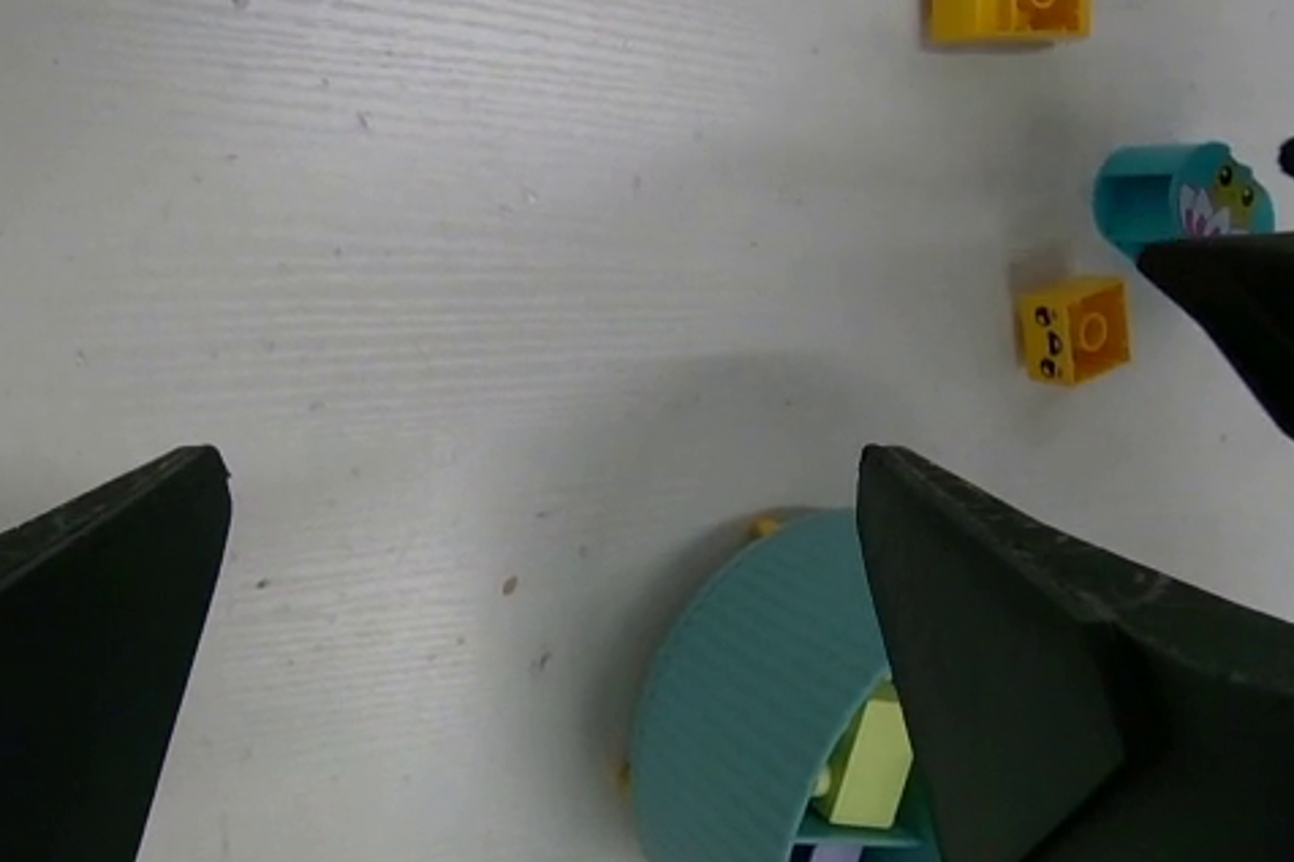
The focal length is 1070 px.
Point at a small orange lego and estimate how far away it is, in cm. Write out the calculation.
Location: (1072, 319)
Opposite edges: (1024, 340), (1126, 323)
Size in pixels = sqrt((1126 - 1024)**2 + (340 - 323)**2) = 103 px
Physical size ~ 3.8 cm
Depth = focal length * physical size / size in pixels = 1070 * 3.8 / 103 = 39.5 cm
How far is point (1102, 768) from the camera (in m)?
0.081
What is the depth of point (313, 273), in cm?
27.2
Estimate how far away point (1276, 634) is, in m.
0.080
